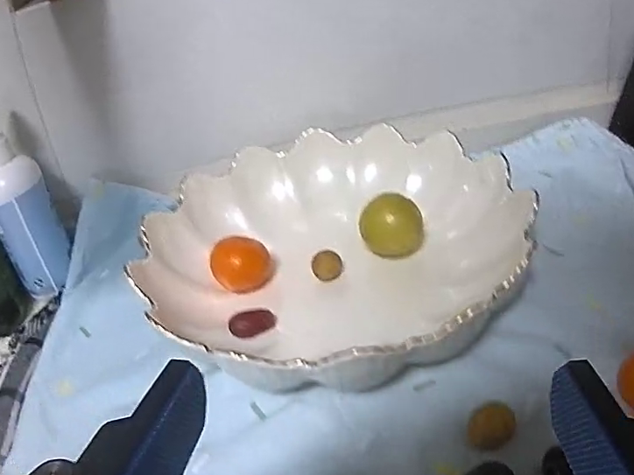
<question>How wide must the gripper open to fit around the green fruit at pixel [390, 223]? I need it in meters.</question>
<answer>0.048 meters</answer>
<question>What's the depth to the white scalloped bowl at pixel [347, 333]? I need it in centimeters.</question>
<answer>35.0 centimeters</answer>
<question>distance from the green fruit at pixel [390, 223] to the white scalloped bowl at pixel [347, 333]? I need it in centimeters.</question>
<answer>9.0 centimeters</answer>
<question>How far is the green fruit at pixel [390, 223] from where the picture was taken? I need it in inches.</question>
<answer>15.5 inches</answer>
